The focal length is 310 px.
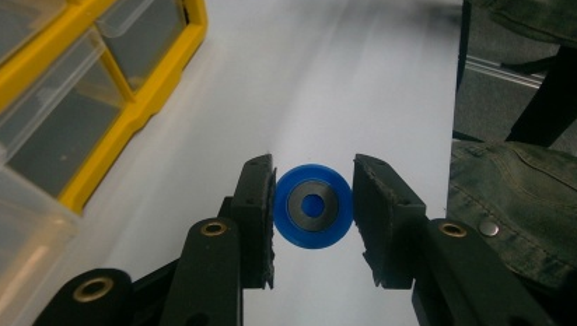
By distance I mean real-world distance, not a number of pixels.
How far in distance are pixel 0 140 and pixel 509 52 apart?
1767 millimetres

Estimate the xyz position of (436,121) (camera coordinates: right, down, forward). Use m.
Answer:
(0.156, -0.044, 0.321)

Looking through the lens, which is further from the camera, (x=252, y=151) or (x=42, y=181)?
(x=252, y=151)

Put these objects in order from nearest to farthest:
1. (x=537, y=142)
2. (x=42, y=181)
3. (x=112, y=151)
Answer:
(x=42, y=181)
(x=112, y=151)
(x=537, y=142)

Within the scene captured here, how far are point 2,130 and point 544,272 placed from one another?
441mm

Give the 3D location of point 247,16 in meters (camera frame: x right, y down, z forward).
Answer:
(-0.053, -0.190, 0.389)

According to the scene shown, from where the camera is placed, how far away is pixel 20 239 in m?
0.204

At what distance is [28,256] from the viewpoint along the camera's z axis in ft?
0.685

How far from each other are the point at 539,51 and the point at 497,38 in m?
0.190

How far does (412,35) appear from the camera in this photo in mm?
386

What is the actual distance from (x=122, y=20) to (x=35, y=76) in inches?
3.07

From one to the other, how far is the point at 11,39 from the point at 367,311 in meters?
0.284

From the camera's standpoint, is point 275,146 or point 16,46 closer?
point 16,46

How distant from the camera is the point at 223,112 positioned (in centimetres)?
31.1

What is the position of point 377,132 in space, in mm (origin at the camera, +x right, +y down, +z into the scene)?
(91, -31, 310)

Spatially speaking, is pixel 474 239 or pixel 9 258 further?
pixel 9 258

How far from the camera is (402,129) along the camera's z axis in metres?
0.313

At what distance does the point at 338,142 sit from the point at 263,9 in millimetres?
223

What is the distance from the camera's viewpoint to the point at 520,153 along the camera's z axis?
0.388 metres

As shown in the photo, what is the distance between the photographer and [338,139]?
0.994ft

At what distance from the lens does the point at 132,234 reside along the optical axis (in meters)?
0.244

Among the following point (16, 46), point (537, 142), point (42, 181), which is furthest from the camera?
point (537, 142)

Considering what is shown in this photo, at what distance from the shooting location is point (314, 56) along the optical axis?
0.359m
